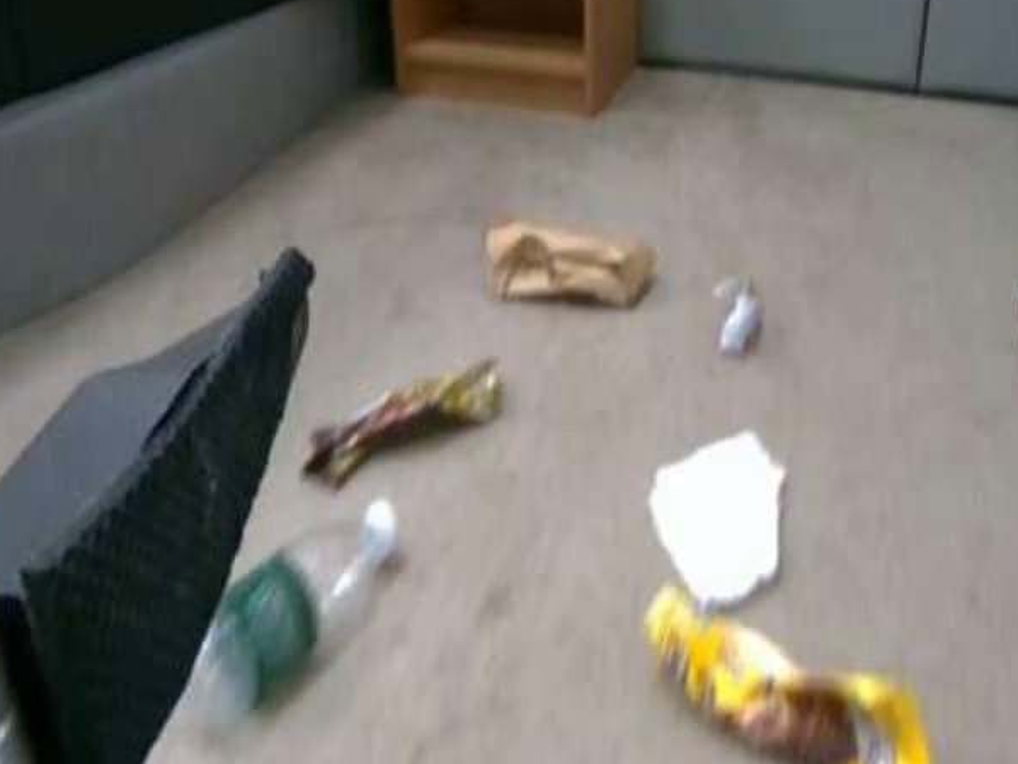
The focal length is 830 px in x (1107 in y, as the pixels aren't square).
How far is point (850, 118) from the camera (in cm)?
145.0
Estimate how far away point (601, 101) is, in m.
1.464
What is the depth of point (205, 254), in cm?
104.3
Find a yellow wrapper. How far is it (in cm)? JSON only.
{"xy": [850, 725], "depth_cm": 50.6}
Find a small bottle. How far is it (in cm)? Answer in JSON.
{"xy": [298, 606], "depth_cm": 55.7}
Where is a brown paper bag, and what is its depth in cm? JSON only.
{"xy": [537, 261], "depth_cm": 95.2}
